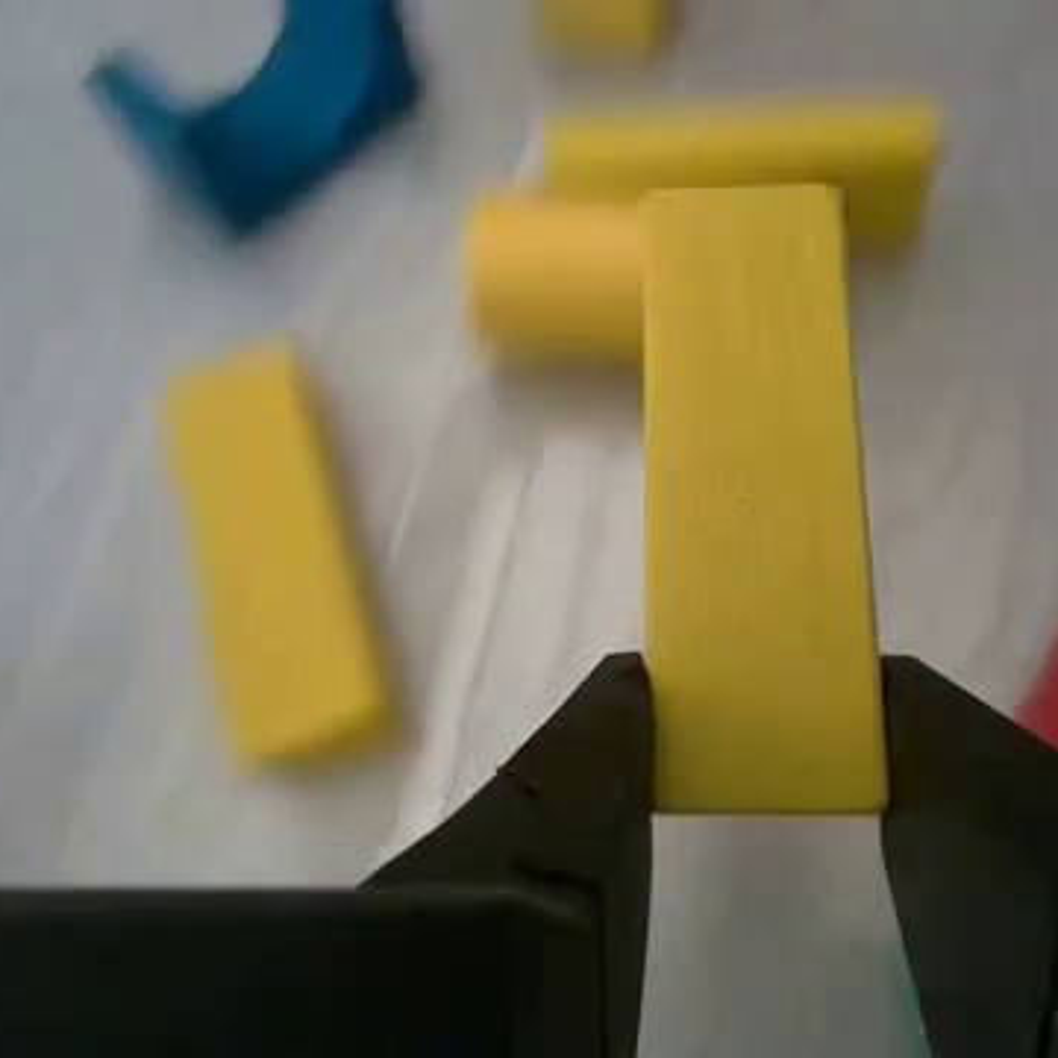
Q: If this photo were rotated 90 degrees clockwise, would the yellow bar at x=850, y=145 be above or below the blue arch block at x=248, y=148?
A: Below.
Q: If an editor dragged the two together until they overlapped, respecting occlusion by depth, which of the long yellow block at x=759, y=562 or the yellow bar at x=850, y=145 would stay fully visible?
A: The long yellow block.
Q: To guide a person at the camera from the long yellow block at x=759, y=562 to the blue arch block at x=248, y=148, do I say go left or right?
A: Left.
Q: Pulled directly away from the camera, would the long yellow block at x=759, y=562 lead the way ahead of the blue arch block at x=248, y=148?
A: No.
